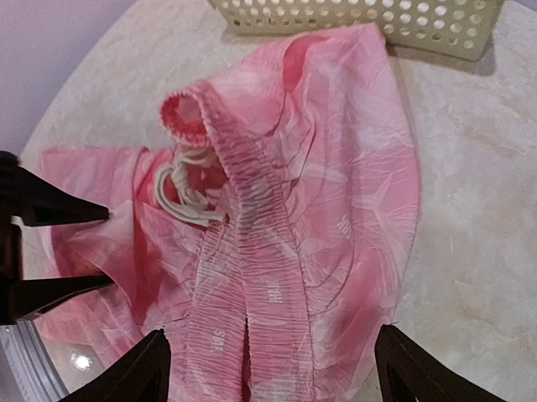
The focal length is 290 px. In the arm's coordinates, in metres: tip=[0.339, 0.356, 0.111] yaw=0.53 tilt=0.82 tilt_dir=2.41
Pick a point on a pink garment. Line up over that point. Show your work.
Pink garment: at (271, 299)
Spot straight below the gripper: (315, 324)
Error right in the picture: about -0.027 m
Error up in the picture: about 0.018 m
Picture right, in the arm's axes = (cos(yaw), sin(yaw)) = (cos(0.53), sin(0.53)) = (0.863, 0.506)
Picture up, in the arm's axes = (-sin(yaw), cos(yaw)) = (-0.506, 0.863)
Move = error right * picture right + error up * picture up = -0.027 * (0.863, 0.506) + 0.018 * (-0.506, 0.863) = (-0.032, 0.002) m
Goal = tip + move = (0.339, 0.356) + (-0.032, 0.002) = (0.307, 0.358) m
Length of the move = sqrt((-0.032)^2 + 0.002^2) = 0.032 m
Lined up already (within 0.02 m)? 0.032 >= 0.02, so no
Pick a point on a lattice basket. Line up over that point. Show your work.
Lattice basket: at (448, 27)
Spot straight below the gripper: (315, 324)
Error right in the picture: about 0.140 m
Error up in the picture: about 0.211 m
Picture right, in the arm's axes = (cos(yaw), sin(yaw)) = (cos(0.53), sin(0.53)) = (0.863, 0.506)
Picture up, in the arm's axes = (-sin(yaw), cos(yaw)) = (-0.506, 0.863)
Move = error right * picture right + error up * picture up = 0.140 * (0.863, 0.506) + 0.211 * (-0.506, 0.863) = (0.014, 0.253) m
Goal = tip + move = (0.339, 0.356) + (0.014, 0.253) = (0.353, 0.609) m
Length of the move = sqrt(0.014^2 + 0.253^2) = 0.253 m
Lined up already (within 0.02 m)? 0.253 >= 0.02, so no
